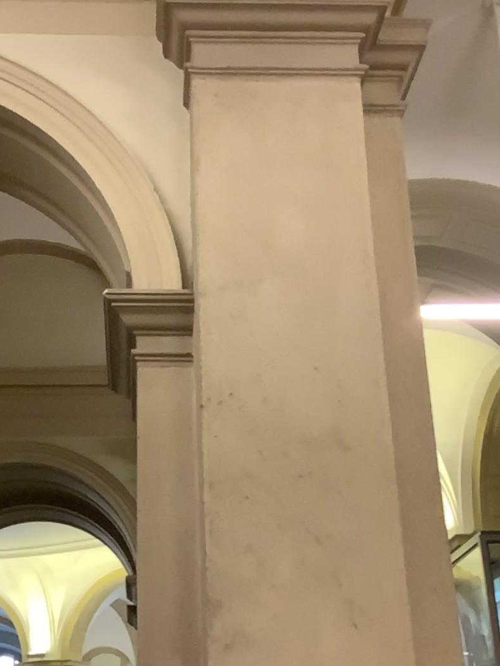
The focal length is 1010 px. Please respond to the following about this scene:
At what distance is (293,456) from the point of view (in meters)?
2.78

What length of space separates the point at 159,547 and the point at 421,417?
903mm

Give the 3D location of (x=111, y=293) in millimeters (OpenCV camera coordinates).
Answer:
(-438, -125, 3179)

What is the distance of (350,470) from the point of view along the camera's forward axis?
2776mm

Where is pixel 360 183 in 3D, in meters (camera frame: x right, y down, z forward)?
(0.34, -0.46, 3.19)

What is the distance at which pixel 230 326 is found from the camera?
294 centimetres

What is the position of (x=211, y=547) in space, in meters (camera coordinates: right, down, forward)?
(-0.10, 0.57, 2.65)

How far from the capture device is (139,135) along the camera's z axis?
3401 millimetres

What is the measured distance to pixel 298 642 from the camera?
255cm

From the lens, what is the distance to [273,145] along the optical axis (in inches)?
127

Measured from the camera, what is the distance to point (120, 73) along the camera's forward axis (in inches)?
139

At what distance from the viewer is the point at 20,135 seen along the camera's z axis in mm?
3501

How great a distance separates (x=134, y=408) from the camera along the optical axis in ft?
9.96
